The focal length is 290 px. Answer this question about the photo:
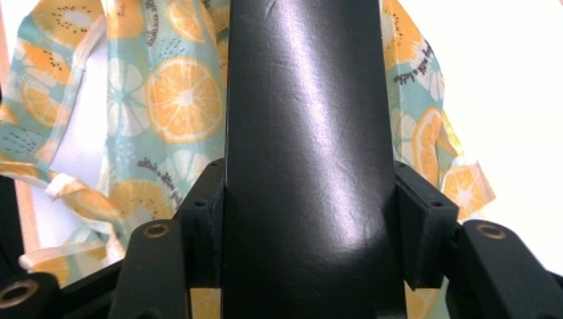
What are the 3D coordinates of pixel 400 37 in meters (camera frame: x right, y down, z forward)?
(0.065, -0.066, 0.157)

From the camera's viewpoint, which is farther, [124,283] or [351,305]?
[351,305]

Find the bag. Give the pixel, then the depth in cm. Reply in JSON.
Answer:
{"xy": [166, 99], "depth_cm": 17.0}

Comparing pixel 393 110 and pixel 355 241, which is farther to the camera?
pixel 393 110

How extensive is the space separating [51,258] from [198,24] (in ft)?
0.55

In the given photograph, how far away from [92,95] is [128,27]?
7.4cm

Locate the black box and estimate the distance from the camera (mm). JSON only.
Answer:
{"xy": [306, 145], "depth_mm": 86}

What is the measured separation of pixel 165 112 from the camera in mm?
169

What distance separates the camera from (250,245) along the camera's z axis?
0.08 m

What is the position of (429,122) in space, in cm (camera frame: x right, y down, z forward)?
(7.9, -1.9, 15.4)

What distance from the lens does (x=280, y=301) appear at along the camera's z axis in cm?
7.6

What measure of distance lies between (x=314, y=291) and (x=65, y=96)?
0.686 feet

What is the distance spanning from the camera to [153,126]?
0.536ft

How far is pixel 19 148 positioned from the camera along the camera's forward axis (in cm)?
16.9

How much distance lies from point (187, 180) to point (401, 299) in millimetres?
123

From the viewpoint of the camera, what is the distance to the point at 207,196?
76mm

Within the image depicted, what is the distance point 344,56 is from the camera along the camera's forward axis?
92 millimetres

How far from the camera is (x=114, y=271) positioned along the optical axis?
66 mm

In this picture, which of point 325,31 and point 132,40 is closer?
point 325,31
